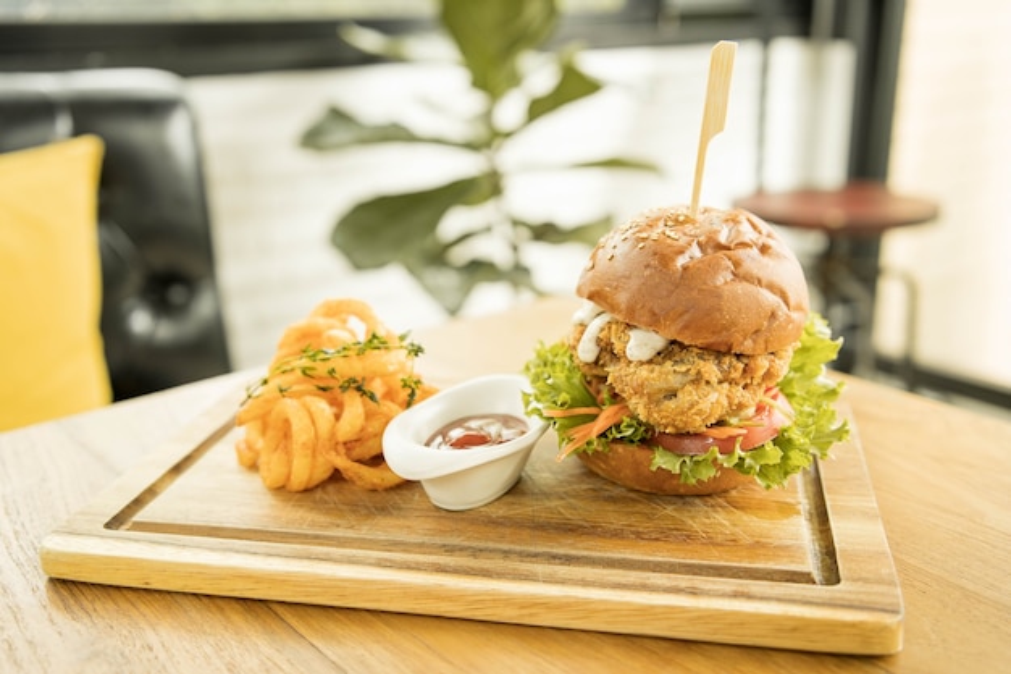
**what is distance of the spot at (740, 387) to the camera
No need to be exact.**
Around 63 cm

**Let me know the depth of the burger. No need to be exact.**
Around 62 cm

**what depth is the curly fries at
No need to be exact.**
Around 66 cm

**What is the Euclidean distance between the wooden skewer located at (713, 110) and the curly fries located at (330, 400)? No need to be exact.**
Around 23 cm

**camera to the spot at (365, 325) distance pls
No need to be exact.**
Around 70 cm

**Tell me the distance from the camera to the spot at (34, 472). No need to be exact.**
Around 69 cm

**Are the camera and the wooden skewer separated by more than 100 cm? True or false?**
False

**Range to the fried chicken patty? No need to be exact.**
Around 62 cm

